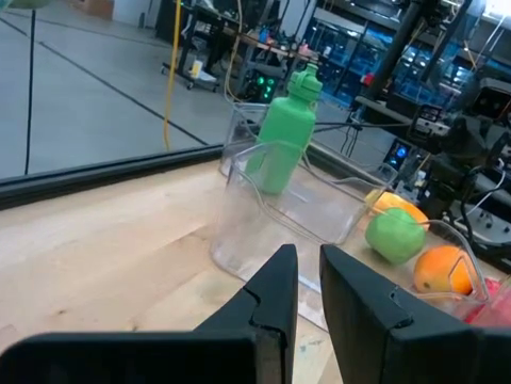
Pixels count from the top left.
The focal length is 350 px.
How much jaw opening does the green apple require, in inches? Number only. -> 3.0
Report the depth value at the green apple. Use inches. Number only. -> 18.6
